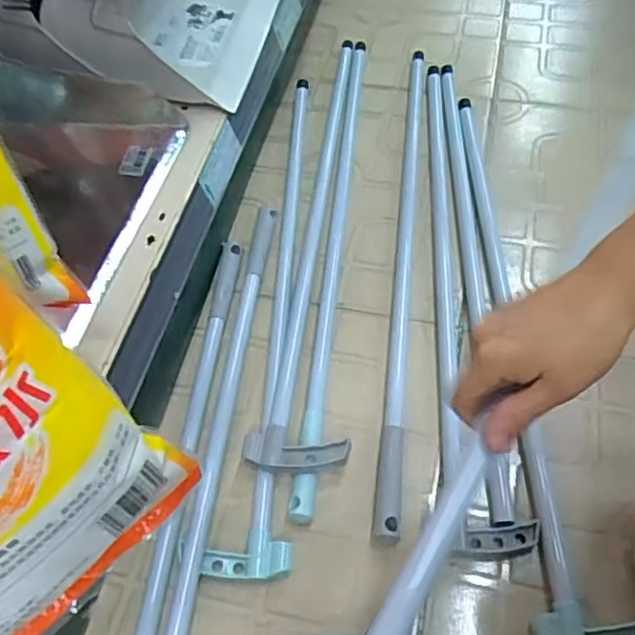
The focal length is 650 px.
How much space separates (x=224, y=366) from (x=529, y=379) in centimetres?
41.2

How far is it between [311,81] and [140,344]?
1.719ft

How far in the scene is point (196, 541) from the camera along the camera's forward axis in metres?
0.591

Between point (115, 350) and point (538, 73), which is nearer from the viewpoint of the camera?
point (115, 350)

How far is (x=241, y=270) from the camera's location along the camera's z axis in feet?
2.485

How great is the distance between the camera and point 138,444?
304 millimetres

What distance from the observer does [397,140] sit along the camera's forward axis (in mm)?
868

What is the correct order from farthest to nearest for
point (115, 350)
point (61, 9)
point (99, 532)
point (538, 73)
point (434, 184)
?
1. point (538, 73)
2. point (434, 184)
3. point (61, 9)
4. point (115, 350)
5. point (99, 532)

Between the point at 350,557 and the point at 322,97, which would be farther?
the point at 322,97

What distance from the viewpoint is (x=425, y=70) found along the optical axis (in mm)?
934

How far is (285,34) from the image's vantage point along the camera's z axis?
2.701ft

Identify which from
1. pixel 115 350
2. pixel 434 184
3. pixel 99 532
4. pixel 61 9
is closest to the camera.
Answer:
pixel 99 532

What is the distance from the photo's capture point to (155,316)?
0.585 metres

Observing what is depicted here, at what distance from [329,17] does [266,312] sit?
21.78 inches

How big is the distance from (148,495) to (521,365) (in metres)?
0.210

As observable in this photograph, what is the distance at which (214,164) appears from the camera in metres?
0.668

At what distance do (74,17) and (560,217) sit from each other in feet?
1.913

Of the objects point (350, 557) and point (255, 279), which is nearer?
point (350, 557)

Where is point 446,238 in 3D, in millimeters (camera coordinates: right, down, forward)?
(155, -95, 781)

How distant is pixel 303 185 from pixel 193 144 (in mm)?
199

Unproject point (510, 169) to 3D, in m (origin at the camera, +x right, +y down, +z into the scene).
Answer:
(0.251, -0.192, 0.840)

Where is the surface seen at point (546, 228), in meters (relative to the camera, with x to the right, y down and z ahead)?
(0.271, -0.105, 0.769)

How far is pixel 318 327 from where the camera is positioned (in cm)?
72.3
